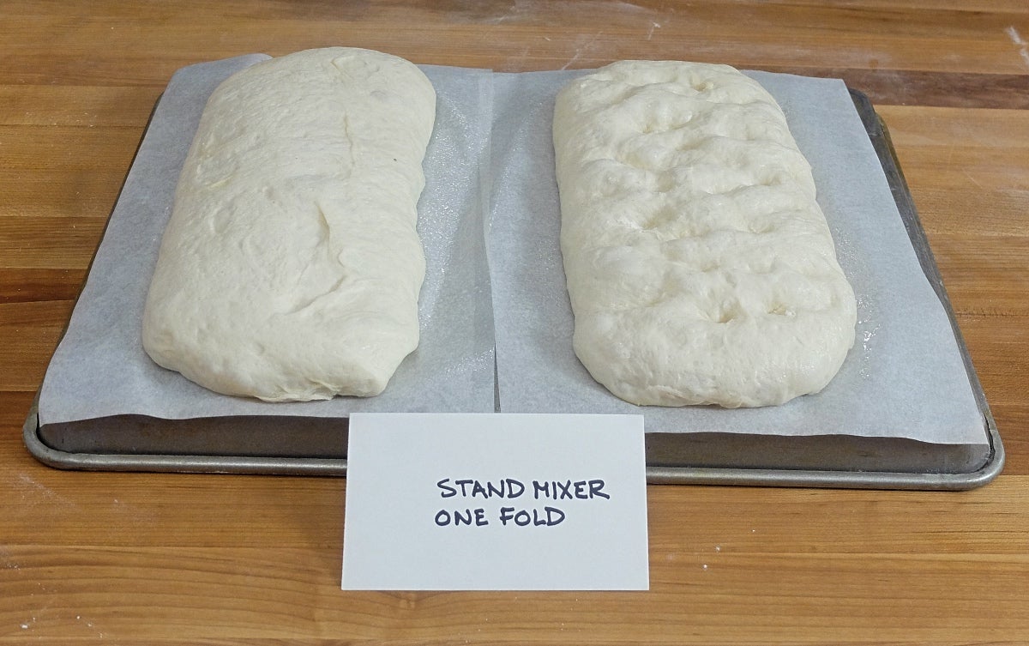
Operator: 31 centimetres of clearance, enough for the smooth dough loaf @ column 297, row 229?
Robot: yes
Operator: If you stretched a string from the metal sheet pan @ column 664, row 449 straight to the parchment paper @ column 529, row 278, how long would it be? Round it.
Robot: 13 centimetres
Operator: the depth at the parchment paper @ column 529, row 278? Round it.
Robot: 70 centimetres
